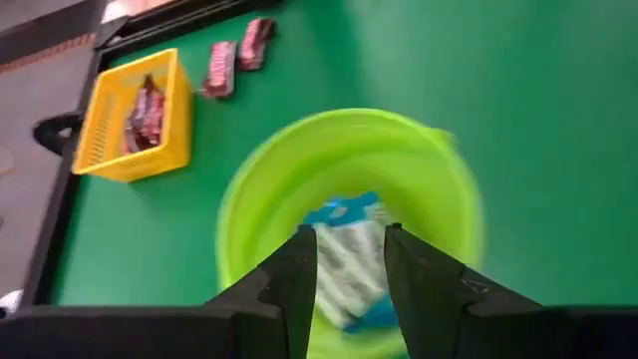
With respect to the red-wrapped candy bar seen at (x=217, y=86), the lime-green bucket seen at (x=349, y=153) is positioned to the right in the frame.
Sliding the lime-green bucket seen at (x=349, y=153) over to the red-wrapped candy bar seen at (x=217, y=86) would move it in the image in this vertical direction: up.
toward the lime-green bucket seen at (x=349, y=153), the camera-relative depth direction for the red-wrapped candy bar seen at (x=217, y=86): closer
